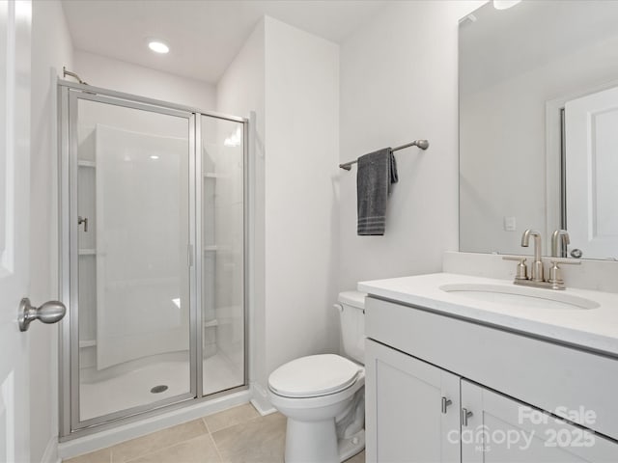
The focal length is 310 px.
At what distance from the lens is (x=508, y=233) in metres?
1.28

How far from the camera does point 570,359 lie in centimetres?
65

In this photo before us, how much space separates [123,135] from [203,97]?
128cm

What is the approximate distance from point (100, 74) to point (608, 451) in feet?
10.8

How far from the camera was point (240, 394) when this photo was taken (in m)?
1.98

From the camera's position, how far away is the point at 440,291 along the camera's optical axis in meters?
1.01

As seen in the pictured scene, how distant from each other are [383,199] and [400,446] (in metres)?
1.12

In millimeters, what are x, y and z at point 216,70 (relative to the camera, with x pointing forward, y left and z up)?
(2617, 781, 1362)

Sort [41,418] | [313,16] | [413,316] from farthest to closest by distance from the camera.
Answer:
[313,16] > [41,418] > [413,316]

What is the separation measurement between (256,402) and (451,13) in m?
2.39

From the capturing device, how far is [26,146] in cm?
66

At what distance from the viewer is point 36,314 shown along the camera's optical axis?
594 mm

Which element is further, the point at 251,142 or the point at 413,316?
the point at 251,142

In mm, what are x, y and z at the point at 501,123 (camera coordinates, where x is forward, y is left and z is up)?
(1303, -812, 454)

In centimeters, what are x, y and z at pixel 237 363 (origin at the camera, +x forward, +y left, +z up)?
(207, 48, -88)

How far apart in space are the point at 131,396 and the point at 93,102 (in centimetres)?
165

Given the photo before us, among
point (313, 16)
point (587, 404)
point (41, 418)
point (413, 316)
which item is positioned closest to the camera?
point (587, 404)

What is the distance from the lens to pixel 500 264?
4.18 ft

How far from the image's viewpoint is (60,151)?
5.18ft

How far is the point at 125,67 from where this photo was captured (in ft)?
8.19

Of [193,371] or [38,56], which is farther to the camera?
[193,371]

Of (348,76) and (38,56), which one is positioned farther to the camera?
(348,76)

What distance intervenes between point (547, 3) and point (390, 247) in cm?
121
